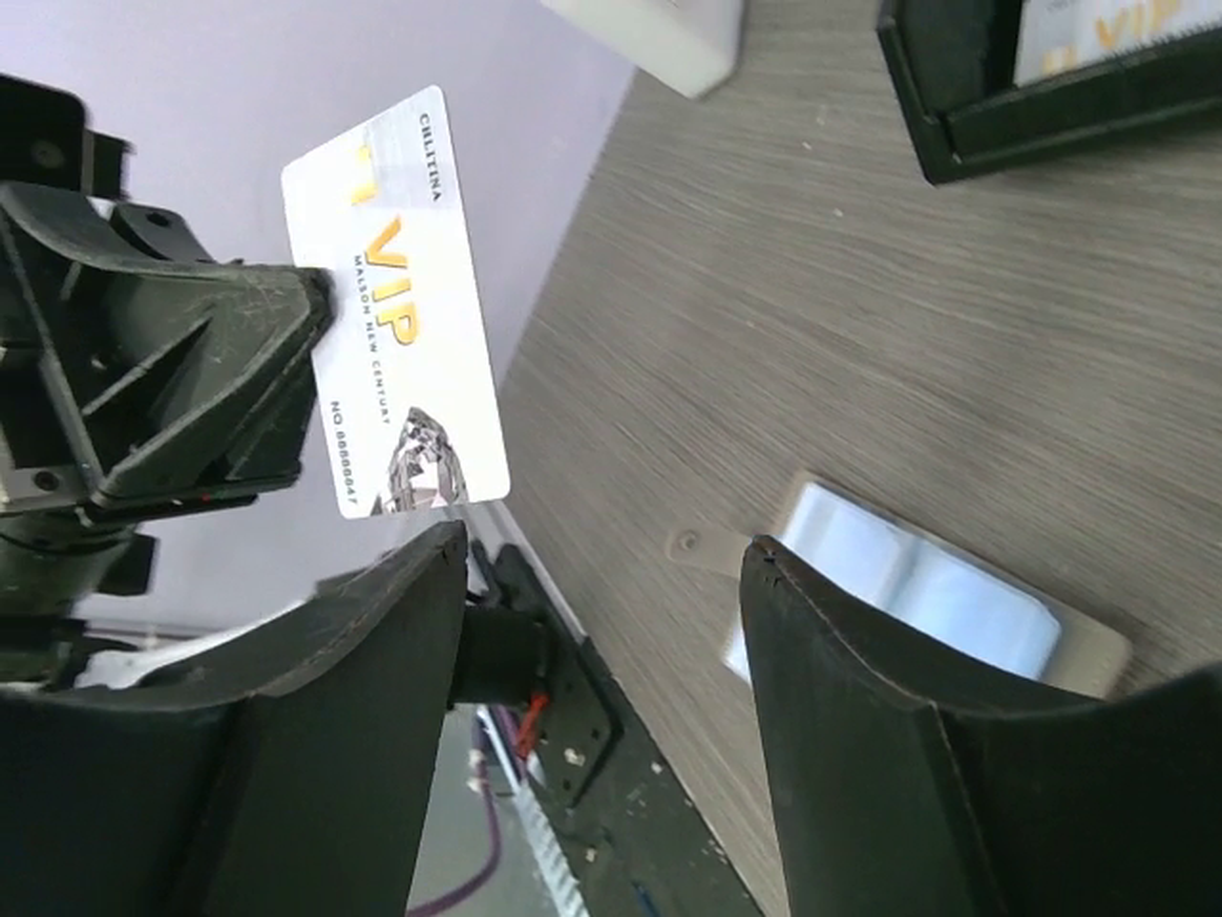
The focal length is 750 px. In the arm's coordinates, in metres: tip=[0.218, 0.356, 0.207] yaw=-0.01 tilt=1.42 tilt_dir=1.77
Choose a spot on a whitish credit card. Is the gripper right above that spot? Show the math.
Whitish credit card: pixel (371, 199)
Spot straight below the gripper: (1019, 648)
Gap right in the picture ≈ -0.011 m
Gap up in the picture ≈ 0.070 m
Picture right, in the arm's axes = (cos(yaw), sin(yaw)) = (cos(-0.01), sin(-0.01)) = (1.000, -0.010)
Picture up, in the arm's axes = (-sin(yaw), cos(yaw)) = (0.010, 1.000)
Move = gap right * picture right + gap up * picture up = -0.011 * (1.000, -0.010) + 0.070 * (0.010, 1.000) = (-0.010, 0.070) m
Target = tip + move = (0.218, 0.356) + (-0.010, 0.070) = (0.208, 0.426) m
Length of the move = sqrt((-0.010)^2 + 0.070^2) = 0.071 m
Lined up (within 0.02 m)? 0.071 >= 0.02, so no
